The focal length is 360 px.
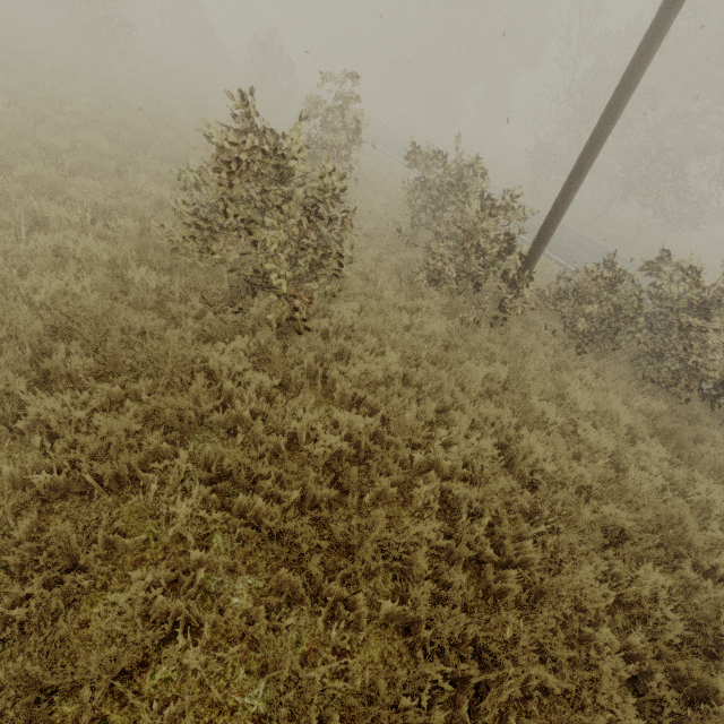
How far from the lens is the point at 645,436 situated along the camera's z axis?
6488mm

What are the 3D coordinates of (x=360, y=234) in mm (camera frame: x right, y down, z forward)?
(-46, -3422, 9734)

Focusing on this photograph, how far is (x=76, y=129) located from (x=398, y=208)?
925 cm

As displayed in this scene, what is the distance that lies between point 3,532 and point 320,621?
2.77 meters

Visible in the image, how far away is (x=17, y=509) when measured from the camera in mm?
3188

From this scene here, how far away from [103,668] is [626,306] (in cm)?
957

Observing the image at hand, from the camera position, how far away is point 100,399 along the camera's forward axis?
4035 mm

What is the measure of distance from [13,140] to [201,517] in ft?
28.4

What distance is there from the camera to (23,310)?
13.3 feet

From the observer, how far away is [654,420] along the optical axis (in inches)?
287

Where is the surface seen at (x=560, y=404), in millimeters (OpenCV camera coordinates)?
(3668, 784, 6688)

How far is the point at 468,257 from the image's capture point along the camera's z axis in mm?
7418

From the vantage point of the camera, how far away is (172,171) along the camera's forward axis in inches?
211

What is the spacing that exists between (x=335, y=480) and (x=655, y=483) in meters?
5.06

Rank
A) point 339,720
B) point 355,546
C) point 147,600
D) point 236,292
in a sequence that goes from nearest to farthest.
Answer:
point 339,720 < point 147,600 < point 355,546 < point 236,292

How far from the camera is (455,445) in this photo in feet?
16.8

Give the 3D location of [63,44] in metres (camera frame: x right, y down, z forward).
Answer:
(-12.50, -13.31, 15.18)

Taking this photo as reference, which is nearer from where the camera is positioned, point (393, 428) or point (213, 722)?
point (213, 722)

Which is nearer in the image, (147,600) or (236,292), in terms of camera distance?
(147,600)

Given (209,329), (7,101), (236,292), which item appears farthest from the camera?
(7,101)

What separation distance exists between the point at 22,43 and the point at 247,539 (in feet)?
68.2

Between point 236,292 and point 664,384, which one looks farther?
point 664,384

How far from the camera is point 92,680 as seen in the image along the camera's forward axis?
97.5 inches
